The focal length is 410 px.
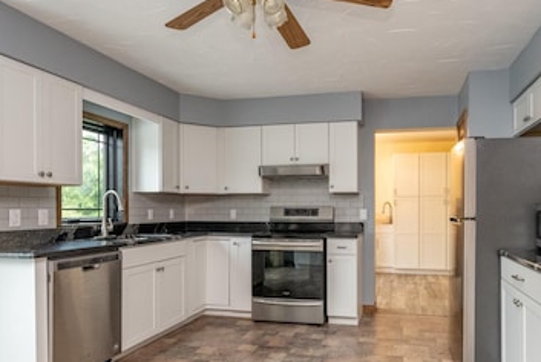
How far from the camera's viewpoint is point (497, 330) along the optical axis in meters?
2.51

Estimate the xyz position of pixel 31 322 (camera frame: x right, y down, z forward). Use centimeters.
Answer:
(-137, 84, 255)

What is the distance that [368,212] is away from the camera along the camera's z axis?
4.52m

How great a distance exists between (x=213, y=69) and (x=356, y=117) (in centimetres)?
150

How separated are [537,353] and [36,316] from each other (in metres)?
2.77

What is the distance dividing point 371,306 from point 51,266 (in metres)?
3.13

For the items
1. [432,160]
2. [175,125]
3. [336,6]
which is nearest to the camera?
[336,6]

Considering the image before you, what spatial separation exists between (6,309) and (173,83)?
8.26ft

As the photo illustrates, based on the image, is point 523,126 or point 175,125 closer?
point 523,126

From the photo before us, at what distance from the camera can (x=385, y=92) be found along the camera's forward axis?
429 centimetres

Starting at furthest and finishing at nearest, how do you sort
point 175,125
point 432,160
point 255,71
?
point 432,160 > point 175,125 > point 255,71

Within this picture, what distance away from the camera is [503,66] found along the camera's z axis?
3328mm

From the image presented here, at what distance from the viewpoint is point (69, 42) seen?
3.27 meters

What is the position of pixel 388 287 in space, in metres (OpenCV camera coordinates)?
(1.77, 1.59, 5.79)

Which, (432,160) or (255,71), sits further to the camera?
(432,160)

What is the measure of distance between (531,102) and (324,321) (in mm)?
2683

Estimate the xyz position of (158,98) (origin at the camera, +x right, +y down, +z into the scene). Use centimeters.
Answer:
(-107, -80, 432)

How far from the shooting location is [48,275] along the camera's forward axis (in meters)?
2.64

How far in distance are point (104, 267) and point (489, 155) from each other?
2799 millimetres

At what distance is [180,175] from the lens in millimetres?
4625

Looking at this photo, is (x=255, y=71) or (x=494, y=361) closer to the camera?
(x=494, y=361)

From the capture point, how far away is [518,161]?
8.34ft

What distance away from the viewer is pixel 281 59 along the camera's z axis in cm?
345
